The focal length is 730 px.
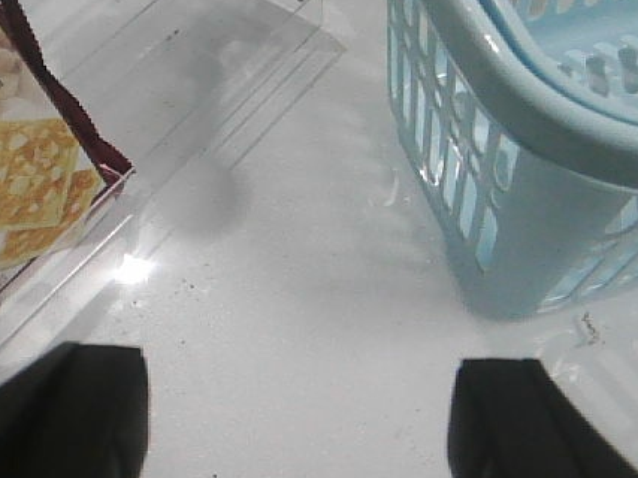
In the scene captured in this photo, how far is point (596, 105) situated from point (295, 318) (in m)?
0.206

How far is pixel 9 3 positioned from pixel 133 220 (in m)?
0.131

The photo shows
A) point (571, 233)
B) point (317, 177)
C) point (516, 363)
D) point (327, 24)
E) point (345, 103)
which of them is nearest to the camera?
point (516, 363)

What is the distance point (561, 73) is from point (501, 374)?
0.436 ft

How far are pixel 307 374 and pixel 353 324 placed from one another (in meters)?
0.035

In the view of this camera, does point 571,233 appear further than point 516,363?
Yes

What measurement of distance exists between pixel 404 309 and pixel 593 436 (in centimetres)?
28.6

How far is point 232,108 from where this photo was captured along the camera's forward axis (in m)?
0.448

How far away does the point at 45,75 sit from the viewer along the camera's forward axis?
0.342 m

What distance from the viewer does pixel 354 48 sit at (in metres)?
0.473

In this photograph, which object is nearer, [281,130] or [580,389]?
[580,389]

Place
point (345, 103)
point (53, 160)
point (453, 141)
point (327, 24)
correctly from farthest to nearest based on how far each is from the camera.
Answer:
point (327, 24) → point (345, 103) → point (53, 160) → point (453, 141)

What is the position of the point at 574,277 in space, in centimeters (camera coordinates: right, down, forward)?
(11.6, 1.7, 33.6)

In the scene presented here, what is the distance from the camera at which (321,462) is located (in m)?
0.339

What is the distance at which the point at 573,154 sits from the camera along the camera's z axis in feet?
0.689

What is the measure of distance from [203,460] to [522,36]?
0.760 feet

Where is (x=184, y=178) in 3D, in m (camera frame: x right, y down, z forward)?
(-0.078, -0.035, 0.422)

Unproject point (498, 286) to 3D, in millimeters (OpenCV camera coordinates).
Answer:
(85, 22, 351)

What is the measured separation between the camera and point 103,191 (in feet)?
1.277

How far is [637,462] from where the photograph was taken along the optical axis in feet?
1.115

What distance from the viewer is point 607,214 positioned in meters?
0.267

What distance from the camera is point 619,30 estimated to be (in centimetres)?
46.3

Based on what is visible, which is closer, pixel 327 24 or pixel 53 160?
pixel 53 160
